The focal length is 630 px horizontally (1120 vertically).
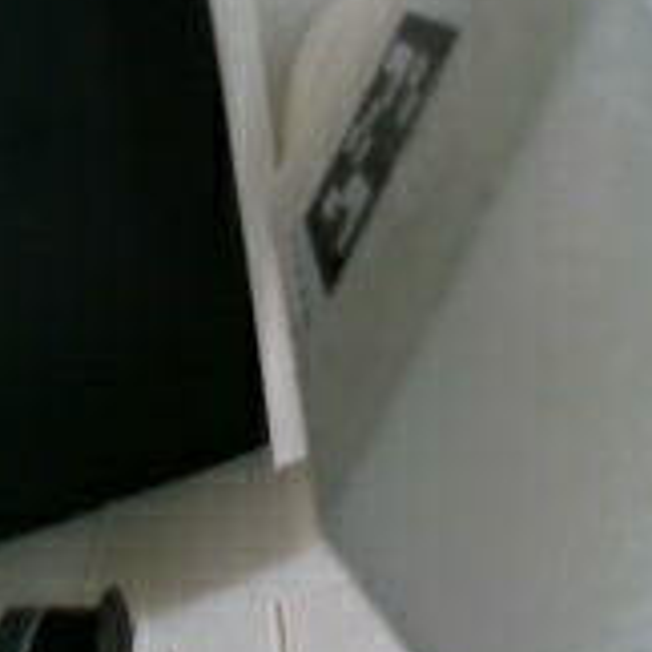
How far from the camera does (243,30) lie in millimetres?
99

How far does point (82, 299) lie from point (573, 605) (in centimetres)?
10.6

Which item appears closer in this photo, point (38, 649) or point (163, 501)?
point (38, 649)

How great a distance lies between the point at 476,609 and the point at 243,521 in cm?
7.8

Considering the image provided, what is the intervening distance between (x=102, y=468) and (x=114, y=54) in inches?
1.92

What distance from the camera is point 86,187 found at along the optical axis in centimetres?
12.6

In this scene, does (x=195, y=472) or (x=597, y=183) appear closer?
(x=597, y=183)

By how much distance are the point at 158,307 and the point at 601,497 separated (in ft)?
0.330

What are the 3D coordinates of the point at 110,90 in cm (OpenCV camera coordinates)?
(-4.1, -2.5, 12.3)

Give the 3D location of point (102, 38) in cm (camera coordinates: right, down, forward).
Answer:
(-4.2, -3.0, 12.1)

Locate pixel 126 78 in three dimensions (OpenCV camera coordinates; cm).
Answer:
(-3.8, -2.7, 12.3)

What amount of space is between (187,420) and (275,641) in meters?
0.035

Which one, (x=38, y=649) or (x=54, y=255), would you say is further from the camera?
(x=54, y=255)

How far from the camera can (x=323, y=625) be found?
0.389ft

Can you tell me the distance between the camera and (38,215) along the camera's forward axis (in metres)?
0.126

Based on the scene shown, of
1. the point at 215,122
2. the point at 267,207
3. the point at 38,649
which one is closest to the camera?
the point at 38,649

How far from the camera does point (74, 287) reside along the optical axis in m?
0.129

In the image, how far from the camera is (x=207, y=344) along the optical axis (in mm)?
135

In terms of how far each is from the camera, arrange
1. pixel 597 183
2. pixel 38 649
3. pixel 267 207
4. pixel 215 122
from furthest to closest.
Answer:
1. pixel 215 122
2. pixel 267 207
3. pixel 38 649
4. pixel 597 183

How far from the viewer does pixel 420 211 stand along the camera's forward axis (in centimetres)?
5.4

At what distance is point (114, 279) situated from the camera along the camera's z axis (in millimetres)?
130

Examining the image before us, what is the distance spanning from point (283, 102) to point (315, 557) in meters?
0.050

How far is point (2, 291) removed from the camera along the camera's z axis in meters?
0.127
